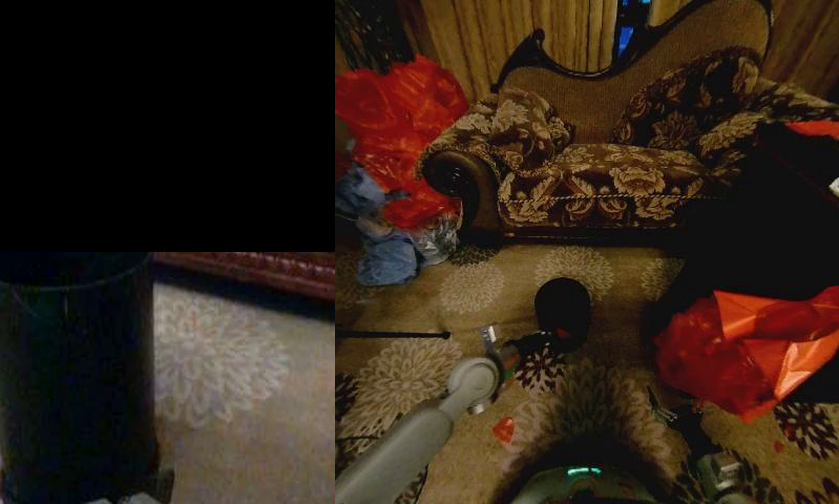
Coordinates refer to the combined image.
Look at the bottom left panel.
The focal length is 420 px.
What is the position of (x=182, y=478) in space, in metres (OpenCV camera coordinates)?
(0.027, 0.117, 0.661)

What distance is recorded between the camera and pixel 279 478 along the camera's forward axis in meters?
0.651

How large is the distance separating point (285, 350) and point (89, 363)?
534 mm

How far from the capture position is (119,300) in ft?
1.650

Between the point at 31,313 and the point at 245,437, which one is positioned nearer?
the point at 31,313

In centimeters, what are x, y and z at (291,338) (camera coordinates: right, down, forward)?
(29.2, -6.8, 94.4)

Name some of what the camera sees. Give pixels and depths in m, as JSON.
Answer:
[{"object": "bin", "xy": [64, 361], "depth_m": 0.508}]

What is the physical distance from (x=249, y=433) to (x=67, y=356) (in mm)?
354

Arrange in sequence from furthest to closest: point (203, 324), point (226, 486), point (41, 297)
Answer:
point (203, 324)
point (226, 486)
point (41, 297)

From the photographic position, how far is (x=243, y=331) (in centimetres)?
97.7

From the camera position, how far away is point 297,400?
31.17 inches

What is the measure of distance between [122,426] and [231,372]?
0.355 metres

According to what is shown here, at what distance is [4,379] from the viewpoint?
537 mm

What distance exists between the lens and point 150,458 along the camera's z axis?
2.096 feet

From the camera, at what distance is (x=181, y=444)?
2.359 ft

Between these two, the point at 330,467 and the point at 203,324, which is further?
the point at 203,324

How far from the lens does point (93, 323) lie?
49.6cm

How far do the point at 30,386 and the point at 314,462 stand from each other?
1.445 ft
